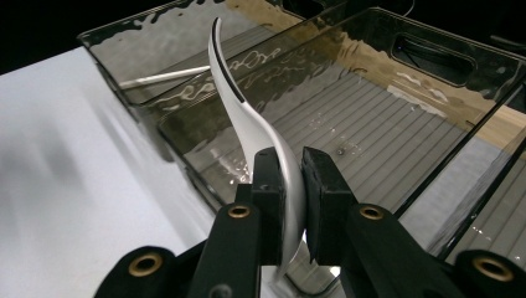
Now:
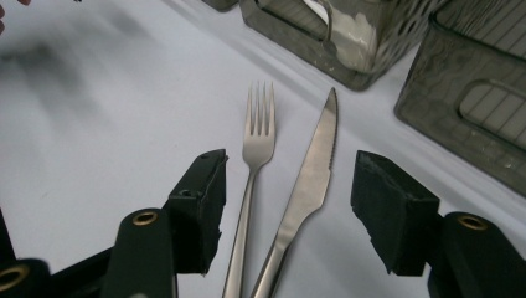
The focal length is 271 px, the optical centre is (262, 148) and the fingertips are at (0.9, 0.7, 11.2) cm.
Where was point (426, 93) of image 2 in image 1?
out of view
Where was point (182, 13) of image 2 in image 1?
[127, 157]
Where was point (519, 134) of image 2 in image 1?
out of view
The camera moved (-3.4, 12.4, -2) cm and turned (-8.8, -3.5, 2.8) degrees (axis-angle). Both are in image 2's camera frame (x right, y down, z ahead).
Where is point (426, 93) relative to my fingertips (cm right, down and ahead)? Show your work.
Match in image 1: out of view, so can't triangulate
Depth by eye ~ 16.1 cm
Right of the camera = (x - centre x) * depth / focal length = (426 - 262) * 16.1 / 271 = 9.7 cm
Down from the camera = (y - centre y) * depth / focal length = (93 - 148) * 16.1 / 271 = -3.3 cm
Offset = (right, down, depth) - fingertips = (9.7, -3.3, 16.1) - (0.9, 0.7, 11.2) = (8.8, -4.0, 4.9) cm
Between the fingers? no
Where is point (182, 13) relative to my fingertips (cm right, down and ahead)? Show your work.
Match in image 1: (127, 157)
Lens distortion: small
With the camera's turn undone = (127, 157) rotated by (8.8, 3.5, -2.8) degrees = (146, 122)
Parallax in y = 122 - 13 = 109 px
Pixels from centre = 122 - 148 = -26 px
Depth = (focal length * move down - pixels from centre * move ahead) / parallax = (271 * 12.4 - (-26) * (-2)) / 109 = (3360.4 - 52) / 109 = 3308.4 / 109 = 30.4 cm
Right of the camera ~ -9.0 cm
Down from the camera ~ -15.4 cm
Offset = (right, down, depth) - fingertips = (-9.0, -15.4, 30.4) - (0.9, 0.7, 11.2) = (-9.9, -16.1, 19.2) cm
Between the fingers? no
